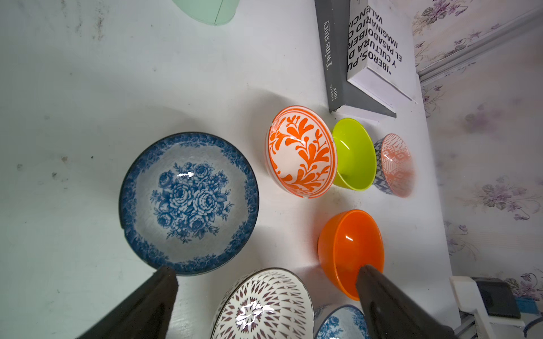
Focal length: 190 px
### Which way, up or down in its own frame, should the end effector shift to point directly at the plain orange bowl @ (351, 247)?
down

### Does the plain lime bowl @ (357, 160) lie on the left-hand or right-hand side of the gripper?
right

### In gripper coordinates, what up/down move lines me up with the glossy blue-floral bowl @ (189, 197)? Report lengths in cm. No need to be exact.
down 4 cm

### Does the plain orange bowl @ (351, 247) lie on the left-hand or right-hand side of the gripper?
right

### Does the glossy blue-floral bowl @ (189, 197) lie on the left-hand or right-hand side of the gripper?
left

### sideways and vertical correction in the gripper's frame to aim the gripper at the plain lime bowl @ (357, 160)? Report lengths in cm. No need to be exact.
right 16 cm / down 6 cm

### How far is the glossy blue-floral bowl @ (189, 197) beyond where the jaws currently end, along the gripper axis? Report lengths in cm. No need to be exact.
11 cm

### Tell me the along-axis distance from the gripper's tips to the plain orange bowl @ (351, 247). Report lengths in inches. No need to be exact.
6 in

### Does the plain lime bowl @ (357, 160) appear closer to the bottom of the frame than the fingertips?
no

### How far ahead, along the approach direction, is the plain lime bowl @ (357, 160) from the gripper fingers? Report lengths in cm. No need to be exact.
25 cm

